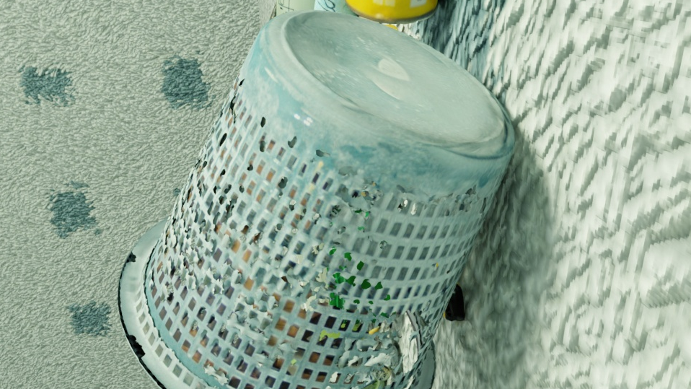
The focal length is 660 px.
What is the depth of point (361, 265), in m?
0.646
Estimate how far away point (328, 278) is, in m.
0.762
